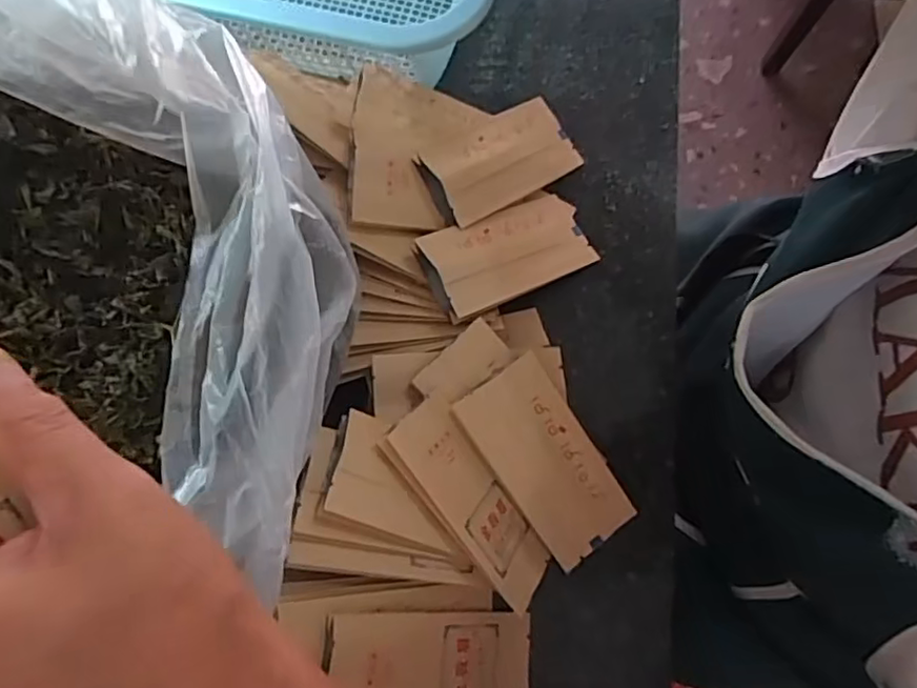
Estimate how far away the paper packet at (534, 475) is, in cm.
34.4
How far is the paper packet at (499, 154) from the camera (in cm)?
39.4
